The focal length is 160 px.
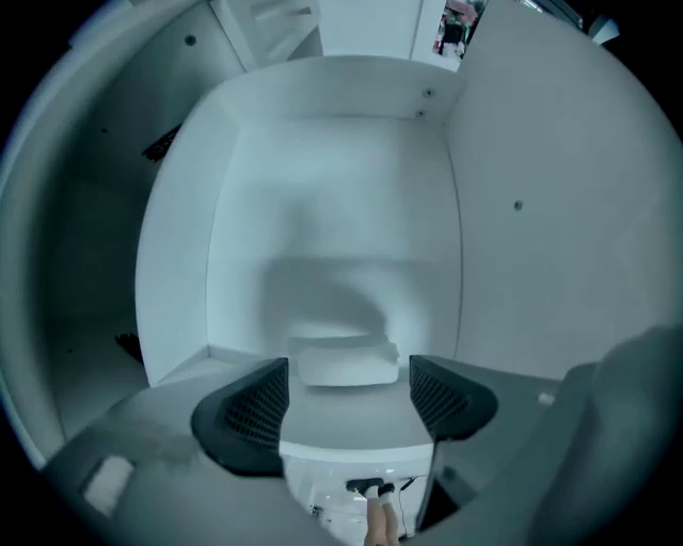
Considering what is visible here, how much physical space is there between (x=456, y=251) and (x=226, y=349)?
26.8 centimetres

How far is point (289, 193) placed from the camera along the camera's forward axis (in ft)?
0.482

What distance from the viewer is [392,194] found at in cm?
14.8

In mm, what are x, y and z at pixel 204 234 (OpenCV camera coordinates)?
(-149, -47, 136)

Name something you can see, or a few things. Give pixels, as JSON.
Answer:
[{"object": "small white rectangular block", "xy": [344, 365]}]

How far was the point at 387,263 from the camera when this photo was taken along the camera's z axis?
0.147 meters

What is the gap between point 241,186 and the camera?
14.6cm

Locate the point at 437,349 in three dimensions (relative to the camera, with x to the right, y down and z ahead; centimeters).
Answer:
(9.6, 7.5, 14.7)

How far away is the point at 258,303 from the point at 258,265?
0.038 meters

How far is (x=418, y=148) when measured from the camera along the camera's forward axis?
150 mm

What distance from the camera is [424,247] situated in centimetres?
14.8

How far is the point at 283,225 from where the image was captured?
0.146 metres

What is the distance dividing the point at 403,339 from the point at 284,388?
11.4 cm

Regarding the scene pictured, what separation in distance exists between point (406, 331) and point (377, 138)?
21.4 centimetres

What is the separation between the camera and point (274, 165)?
0.148 meters
